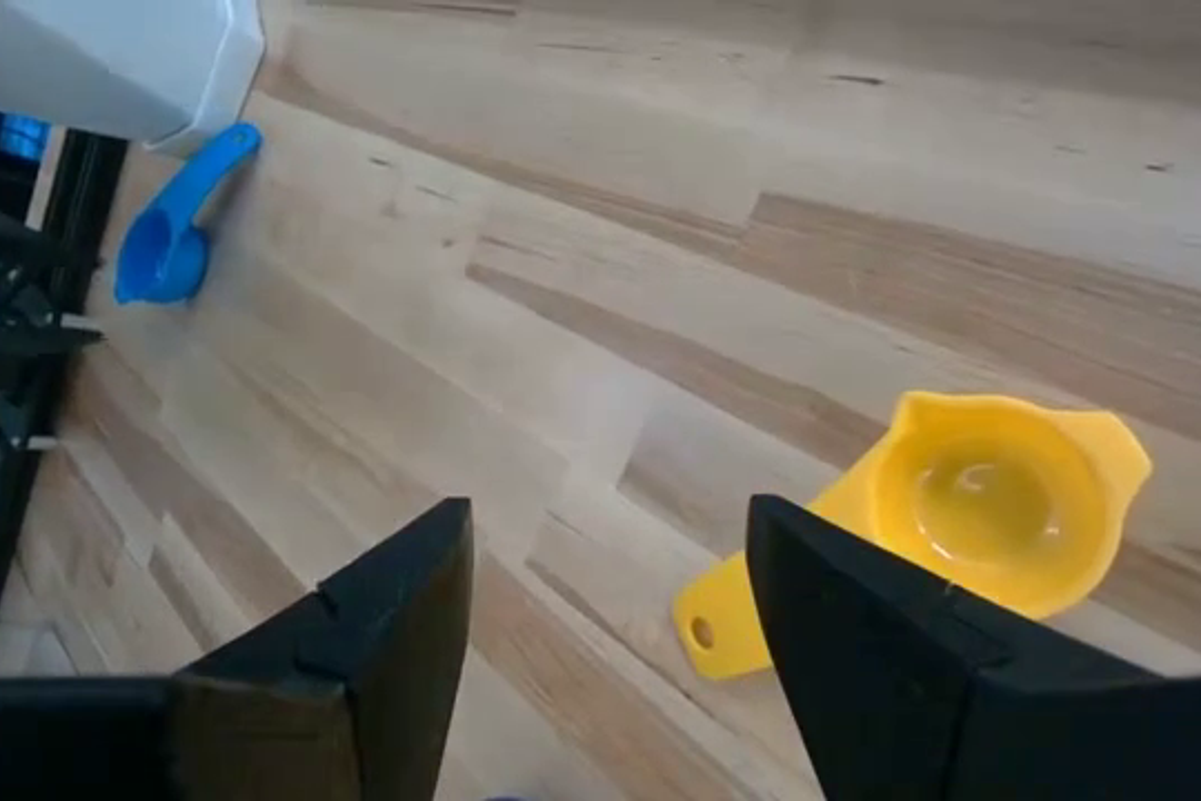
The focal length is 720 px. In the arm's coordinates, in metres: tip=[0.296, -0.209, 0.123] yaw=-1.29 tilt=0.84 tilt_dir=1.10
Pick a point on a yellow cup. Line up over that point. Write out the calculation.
Yellow cup: at (993, 486)
Spot straight below the gripper: (866, 530)
Gap right in the picture: about 0.033 m
Gap up in the picture: about 0.011 m
Picture right, in the arm's axes = (cos(yaw), sin(yaw)) = (cos(-1.29), sin(-1.29)) = (0.277, -0.961)
Picture up, in the arm's axes = (-sin(yaw), cos(yaw)) = (0.961, 0.277)
Move = gap right * picture right + gap up * picture up = 0.033 * (0.277, -0.961) + 0.011 * (0.961, 0.277) = (0.020, -0.029) m
New position = tip + move = (0.296, -0.209) + (0.020, -0.029) = (0.316, -0.238) m
Distance to move = sqrt(0.020^2 + (-0.029)^2) = 0.035 m
Lined up already (within 0.02 m)? 0.035 >= 0.02, so no
